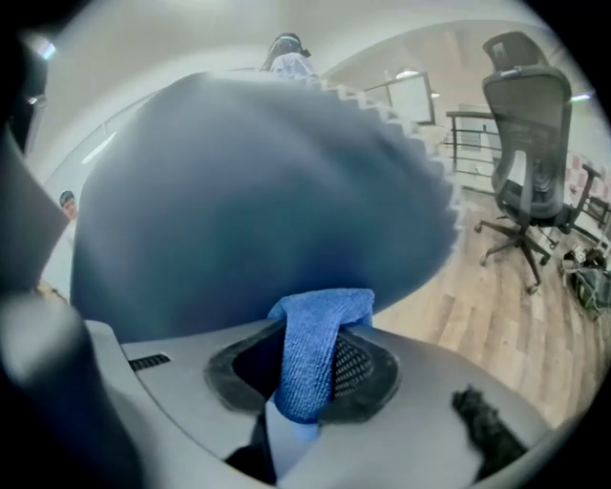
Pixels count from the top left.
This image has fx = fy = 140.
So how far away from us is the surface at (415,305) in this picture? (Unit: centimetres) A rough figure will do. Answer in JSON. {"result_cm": 60}
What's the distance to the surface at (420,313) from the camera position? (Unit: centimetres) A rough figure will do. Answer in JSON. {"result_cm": 57}
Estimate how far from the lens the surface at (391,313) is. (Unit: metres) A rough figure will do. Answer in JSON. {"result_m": 0.62}
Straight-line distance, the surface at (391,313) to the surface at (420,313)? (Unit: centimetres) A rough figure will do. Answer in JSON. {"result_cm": 15}
